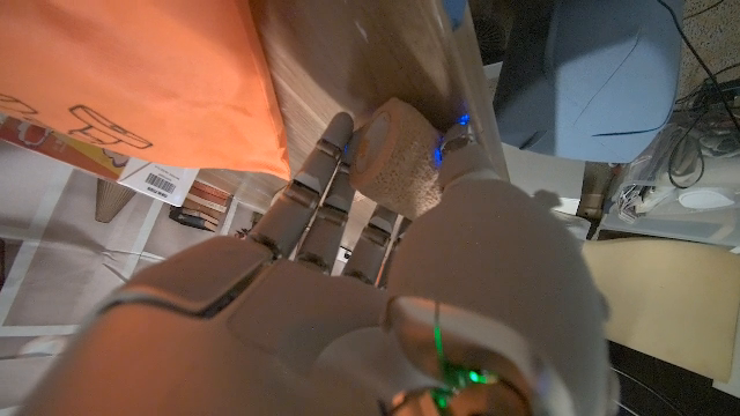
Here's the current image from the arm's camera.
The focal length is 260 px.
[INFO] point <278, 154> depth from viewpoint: 200 millimeters
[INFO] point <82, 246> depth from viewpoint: 530 millimeters
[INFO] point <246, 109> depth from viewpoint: 138 millimeters
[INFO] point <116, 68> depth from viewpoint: 103 millimeters
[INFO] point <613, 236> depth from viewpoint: 1552 millimeters
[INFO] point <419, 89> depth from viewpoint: 130 millimeters
